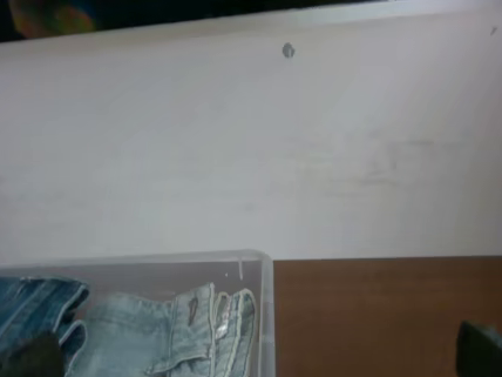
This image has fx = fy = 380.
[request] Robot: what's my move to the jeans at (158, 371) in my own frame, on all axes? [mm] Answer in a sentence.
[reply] Reaching the jeans at (158, 371) means the fingers travel 64 millimeters to the left, 158 millimeters down and 137 millimeters forward.
